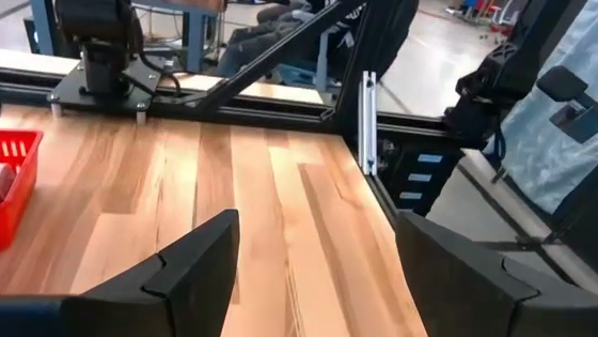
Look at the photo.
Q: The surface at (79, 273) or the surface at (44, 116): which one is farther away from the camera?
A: the surface at (44, 116)
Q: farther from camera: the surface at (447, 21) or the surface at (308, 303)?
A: the surface at (447, 21)
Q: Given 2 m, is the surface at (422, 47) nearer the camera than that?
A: nope
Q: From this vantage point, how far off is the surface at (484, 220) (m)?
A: 2.05 m
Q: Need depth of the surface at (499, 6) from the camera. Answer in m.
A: 4.72 m
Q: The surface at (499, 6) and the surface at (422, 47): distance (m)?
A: 1.50 m
